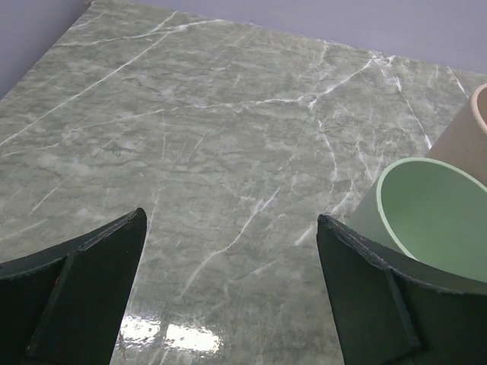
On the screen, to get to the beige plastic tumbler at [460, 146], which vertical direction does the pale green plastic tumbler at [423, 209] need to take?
Up.
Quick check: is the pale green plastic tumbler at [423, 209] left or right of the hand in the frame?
Right.
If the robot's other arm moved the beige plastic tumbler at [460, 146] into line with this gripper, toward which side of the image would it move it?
Left.
